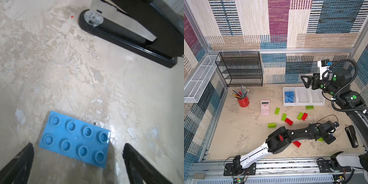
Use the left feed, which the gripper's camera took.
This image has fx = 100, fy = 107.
Taking depth into account, the stapler at pixel (x=135, y=27) and pixel (x=150, y=156) are 5.6 in apart.
Seen from the camera, the stapler at pixel (x=135, y=27) lies further off than the blue lego at pixel (x=75, y=140) by about 1.5 in.
Looking through the camera, pixel (x=180, y=130) is about 5.6 in away.
The Euclidean distance from the blue lego at pixel (x=75, y=140) to pixel (x=25, y=141) measures 1.9 in.
Going straight from pixel (x=180, y=130) to pixel (x=71, y=18) covers 7.9 in.
The depth of pixel (x=42, y=104) is 4.2 in.
